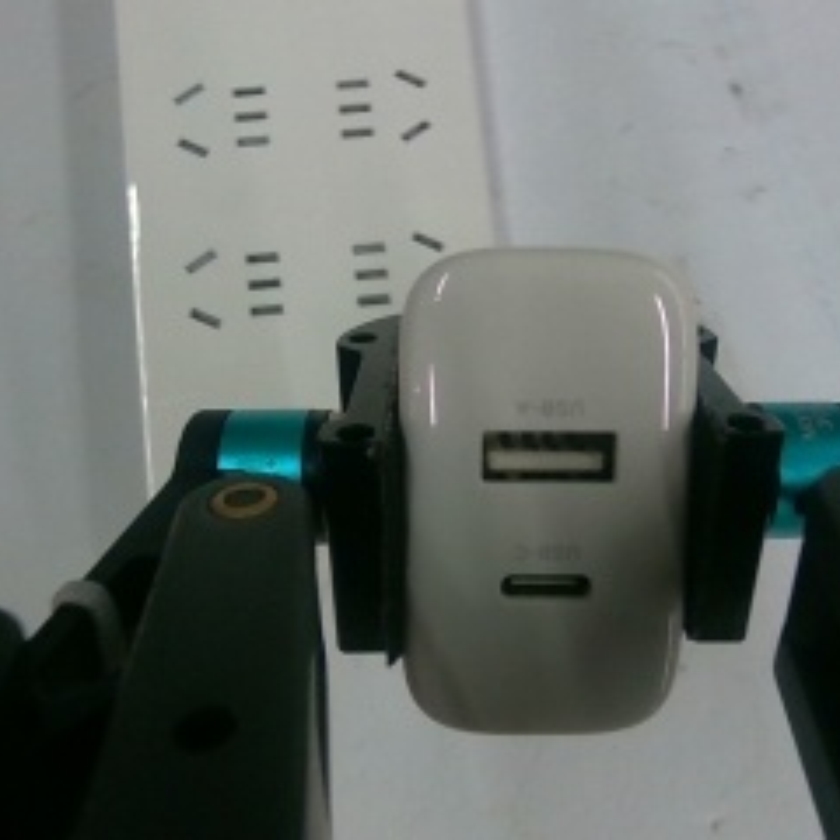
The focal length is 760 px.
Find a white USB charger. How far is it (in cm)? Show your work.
Location: (544, 477)
Edges: (547, 250), (547, 729)
Span in pixels = 729 - 250 = 479 px
True span ≈ 6.0 cm
Distance from the camera = focal length * true span / span in pixels = 760 * 6.0 / 479 = 9.5 cm
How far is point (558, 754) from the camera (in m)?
0.199
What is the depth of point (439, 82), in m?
0.185
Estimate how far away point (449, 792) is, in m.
0.196
